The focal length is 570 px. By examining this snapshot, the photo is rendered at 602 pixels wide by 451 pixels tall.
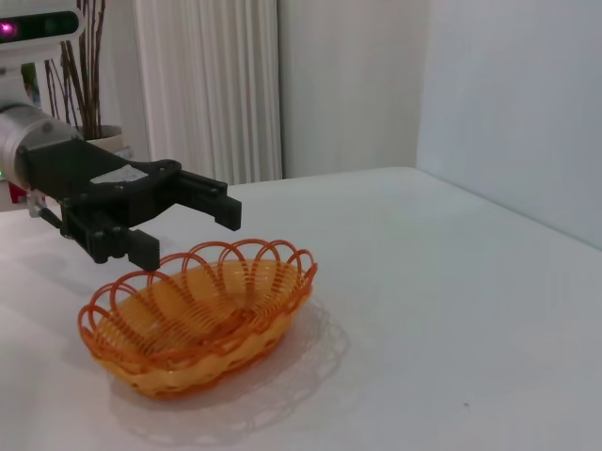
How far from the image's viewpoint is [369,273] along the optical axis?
524mm

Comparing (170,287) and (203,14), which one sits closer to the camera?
(170,287)

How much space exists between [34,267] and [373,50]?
997 mm

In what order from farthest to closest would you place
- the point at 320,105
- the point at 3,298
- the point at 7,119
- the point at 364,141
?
the point at 320,105 > the point at 364,141 > the point at 3,298 > the point at 7,119

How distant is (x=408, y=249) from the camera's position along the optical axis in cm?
57.8

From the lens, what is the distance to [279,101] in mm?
2081

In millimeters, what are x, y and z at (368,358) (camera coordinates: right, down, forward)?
(42, 91, 394)

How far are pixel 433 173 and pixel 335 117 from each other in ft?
2.701

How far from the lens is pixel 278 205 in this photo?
2.357ft

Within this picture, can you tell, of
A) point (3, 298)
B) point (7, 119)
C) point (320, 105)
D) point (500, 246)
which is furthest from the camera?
point (320, 105)

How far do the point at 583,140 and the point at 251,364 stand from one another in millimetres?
404

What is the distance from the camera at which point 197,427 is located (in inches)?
13.05

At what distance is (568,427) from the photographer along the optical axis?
326 mm

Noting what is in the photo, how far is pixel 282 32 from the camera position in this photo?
194.2 centimetres

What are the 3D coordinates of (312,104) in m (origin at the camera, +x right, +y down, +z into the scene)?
(0.017, -0.380, 1.771)

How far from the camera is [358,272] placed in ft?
1.734

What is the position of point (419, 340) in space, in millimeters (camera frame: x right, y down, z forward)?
(82, 83, 416)

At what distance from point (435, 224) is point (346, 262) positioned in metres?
0.150

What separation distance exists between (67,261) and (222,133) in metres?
1.530

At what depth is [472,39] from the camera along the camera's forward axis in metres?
0.714

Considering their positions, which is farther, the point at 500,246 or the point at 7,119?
the point at 500,246

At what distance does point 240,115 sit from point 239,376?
1.740 meters

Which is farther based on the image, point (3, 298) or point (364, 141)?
point (364, 141)
